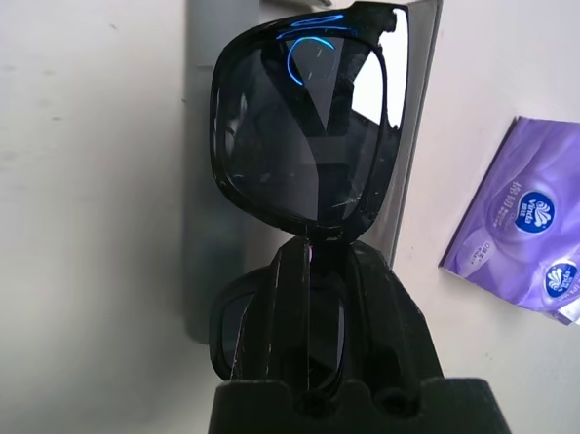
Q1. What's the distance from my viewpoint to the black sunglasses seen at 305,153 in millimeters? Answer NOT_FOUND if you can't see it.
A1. 114 mm

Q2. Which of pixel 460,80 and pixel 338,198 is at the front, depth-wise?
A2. Pixel 338,198

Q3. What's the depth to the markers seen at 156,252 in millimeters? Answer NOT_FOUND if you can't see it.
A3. NOT_FOUND

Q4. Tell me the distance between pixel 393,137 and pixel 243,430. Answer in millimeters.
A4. 87 mm

